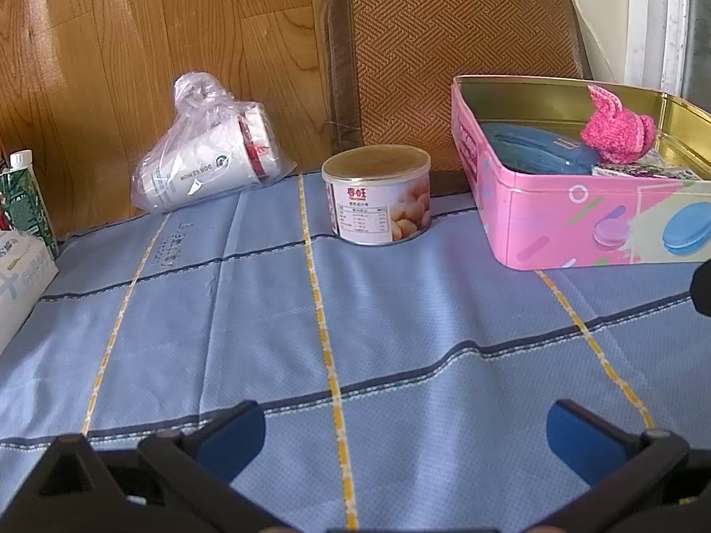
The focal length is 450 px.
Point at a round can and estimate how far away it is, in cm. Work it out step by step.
Location: (376, 194)
Edge pixels: (327, 195), (430, 195)
Apparent span = 430 - 327 = 103 px
Actual span ≈ 7.7 cm
Depth = focal length × actual span / apparent span = 450 × 7.7 / 103 = 33.6 cm
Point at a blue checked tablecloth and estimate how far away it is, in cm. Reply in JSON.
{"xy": [401, 318], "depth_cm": 26.6}
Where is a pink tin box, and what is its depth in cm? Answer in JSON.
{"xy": [642, 222], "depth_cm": 27.3}
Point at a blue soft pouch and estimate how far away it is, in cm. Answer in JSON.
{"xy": [541, 149], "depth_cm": 36.8}
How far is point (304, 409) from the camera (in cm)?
21.7
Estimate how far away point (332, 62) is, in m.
0.455
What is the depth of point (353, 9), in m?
0.430
